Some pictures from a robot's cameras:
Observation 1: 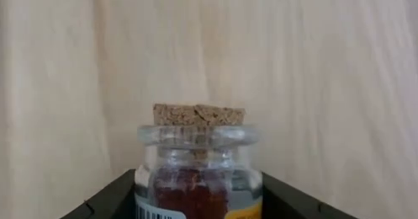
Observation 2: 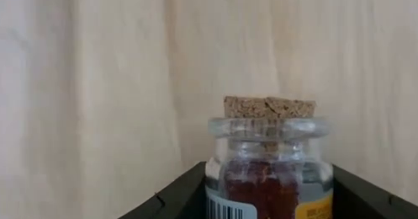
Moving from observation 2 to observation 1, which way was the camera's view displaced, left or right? right
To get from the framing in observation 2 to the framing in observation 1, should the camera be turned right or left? right
